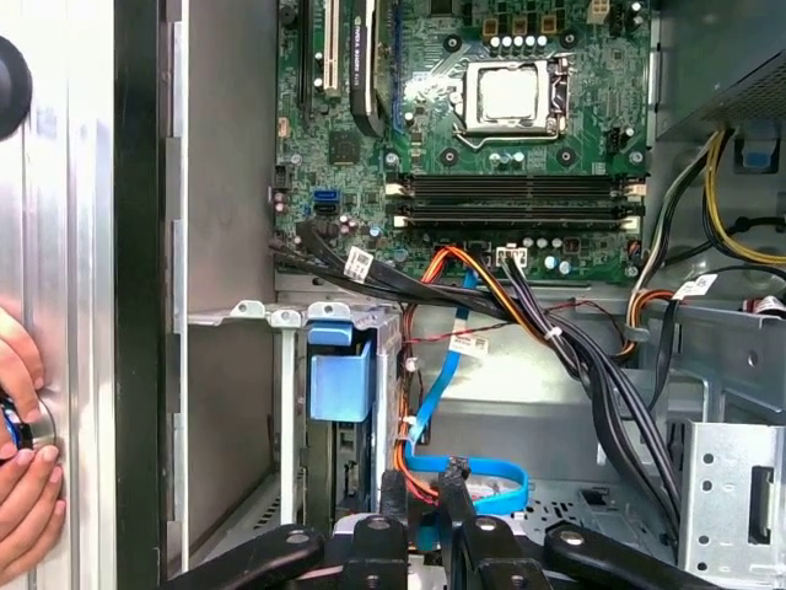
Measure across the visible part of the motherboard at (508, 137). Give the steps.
Real size ≈ 24.0 cm
Endpoints: (277, 130), (646, 142)
Apparent size = √((646 - 277)² + (142 - 130)²) = 369 px
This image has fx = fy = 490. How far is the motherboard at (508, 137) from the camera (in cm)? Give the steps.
Distance = focal length · real size / apparent size = 490 · 24.0 / 369 = 31.9 cm
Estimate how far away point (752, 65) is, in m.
0.212
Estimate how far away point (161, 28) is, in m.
0.183
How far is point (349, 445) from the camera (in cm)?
20.4
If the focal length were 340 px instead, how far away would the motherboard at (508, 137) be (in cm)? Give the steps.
Distance = focal length · real size / apparent size = 340 · 24.0 / 369 = 22.1 cm
